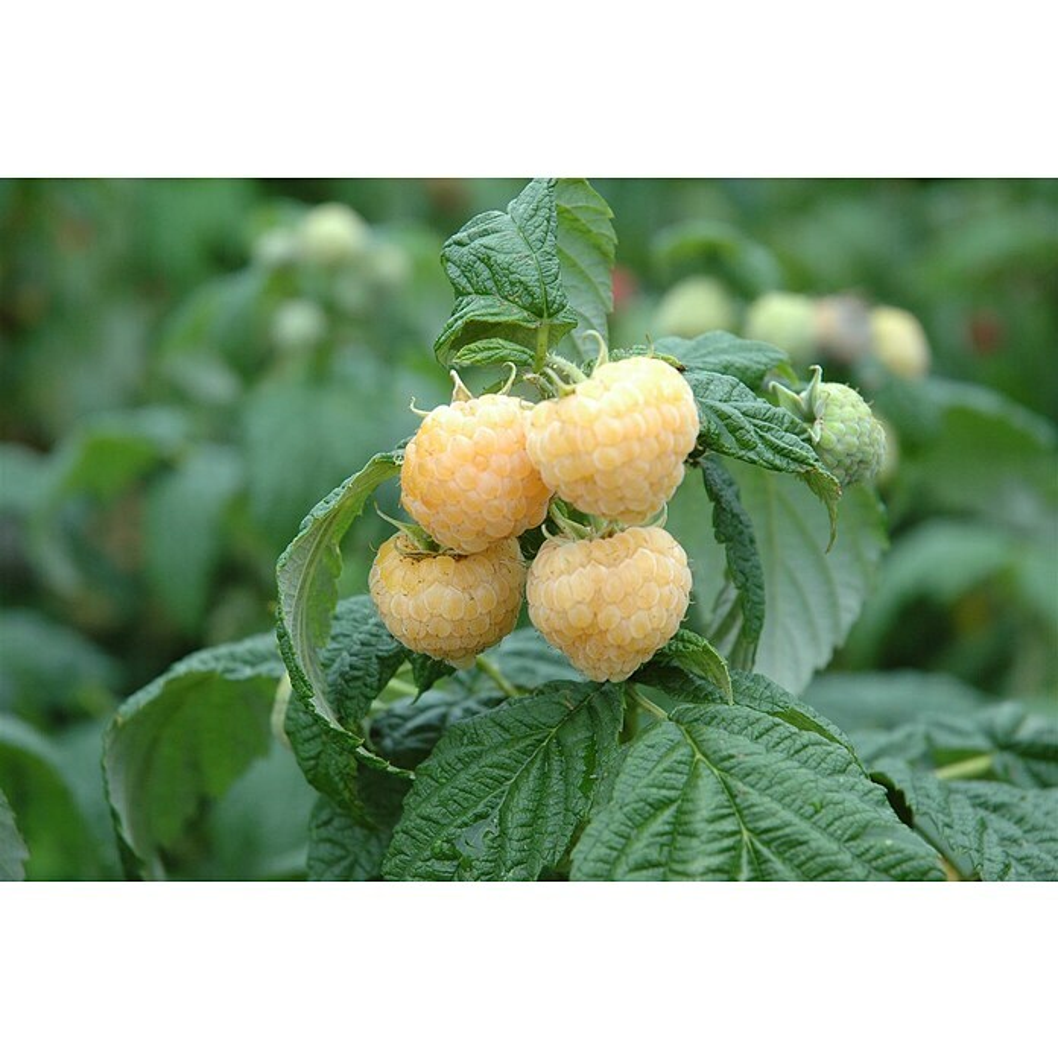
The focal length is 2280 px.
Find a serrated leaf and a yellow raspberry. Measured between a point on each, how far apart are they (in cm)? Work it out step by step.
Serrated leaf: at (745, 801), depth: about 29.0 cm
Yellow raspberry: at (617, 438), depth: about 27.7 cm
Gap across the image: about 4.9 cm
Depth gap = 29.0 - 27.7 = 1.3 cm
Straight-line distance = sqrt(gap across the image^2 + depth gap^2) = sqrt(4.9^2 + 1.3^2) = 5.1 cm
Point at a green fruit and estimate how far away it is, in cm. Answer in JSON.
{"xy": [838, 427], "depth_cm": 30.7}
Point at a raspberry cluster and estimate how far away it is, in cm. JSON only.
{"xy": [516, 493], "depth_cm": 28.7}
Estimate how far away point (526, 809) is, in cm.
30.1
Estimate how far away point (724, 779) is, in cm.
29.3
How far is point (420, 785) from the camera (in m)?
0.307
